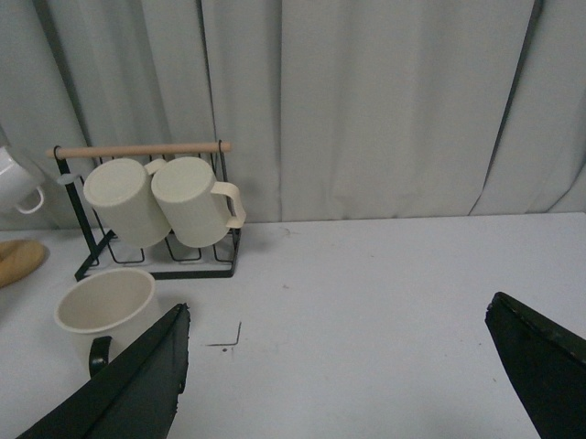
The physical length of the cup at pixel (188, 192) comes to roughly 4.6 inches.
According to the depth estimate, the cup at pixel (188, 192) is 16.6 inches from the camera.
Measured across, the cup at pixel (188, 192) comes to 3.2 inches.
